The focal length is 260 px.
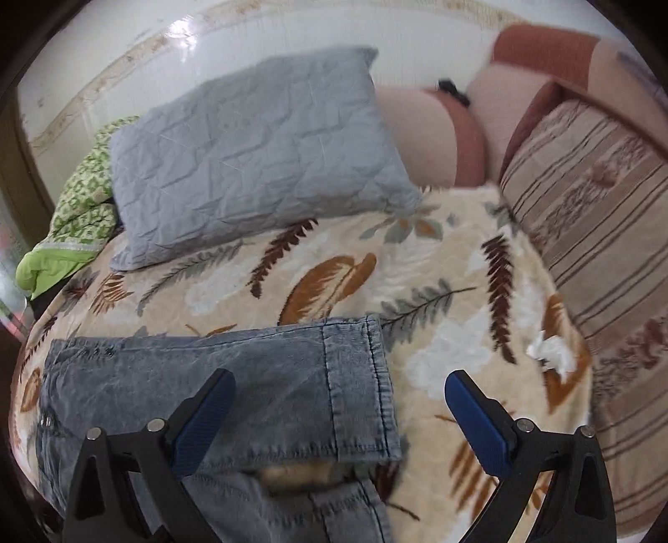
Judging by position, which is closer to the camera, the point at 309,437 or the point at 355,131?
the point at 309,437

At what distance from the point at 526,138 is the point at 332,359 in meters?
0.611

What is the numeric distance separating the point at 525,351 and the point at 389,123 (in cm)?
50.8

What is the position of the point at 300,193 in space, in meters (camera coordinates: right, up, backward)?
(-0.062, 0.164, -0.394)

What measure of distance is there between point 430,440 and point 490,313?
0.601 ft

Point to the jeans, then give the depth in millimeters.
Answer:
[278, 390], 235 millimeters

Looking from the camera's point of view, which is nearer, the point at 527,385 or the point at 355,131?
the point at 527,385

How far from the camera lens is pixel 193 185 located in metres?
0.375

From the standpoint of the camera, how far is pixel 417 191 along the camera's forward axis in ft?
1.417

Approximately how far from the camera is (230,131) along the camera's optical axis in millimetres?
363

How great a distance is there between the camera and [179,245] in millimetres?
404

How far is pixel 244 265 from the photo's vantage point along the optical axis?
39.6 cm

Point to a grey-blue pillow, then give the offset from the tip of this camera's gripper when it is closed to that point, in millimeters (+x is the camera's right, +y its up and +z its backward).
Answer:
(259, 158), offset (-133, 264, -244)

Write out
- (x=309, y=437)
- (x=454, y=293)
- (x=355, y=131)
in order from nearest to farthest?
1. (x=309, y=437)
2. (x=454, y=293)
3. (x=355, y=131)

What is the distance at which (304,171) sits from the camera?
0.380 metres

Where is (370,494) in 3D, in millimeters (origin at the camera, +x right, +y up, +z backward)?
(29, -178, -177)

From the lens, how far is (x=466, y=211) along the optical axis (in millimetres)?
444

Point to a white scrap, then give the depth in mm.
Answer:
(551, 351), 231 mm

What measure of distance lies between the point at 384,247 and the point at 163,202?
16.00 inches

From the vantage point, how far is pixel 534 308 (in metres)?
0.293
